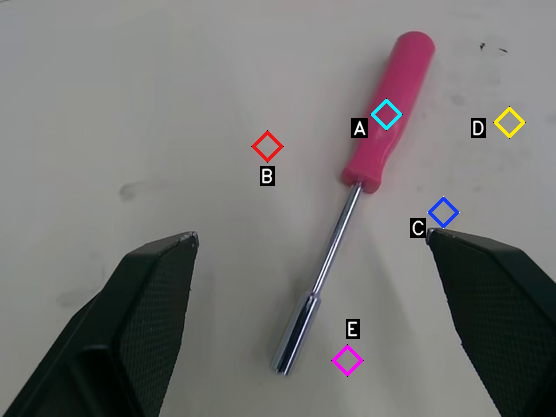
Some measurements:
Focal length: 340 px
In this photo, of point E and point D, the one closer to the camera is point E.
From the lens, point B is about 169 mm away.
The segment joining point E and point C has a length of 79 mm.
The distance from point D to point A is 72 mm.
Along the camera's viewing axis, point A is 154 mm out.
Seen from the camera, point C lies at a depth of 155 mm.
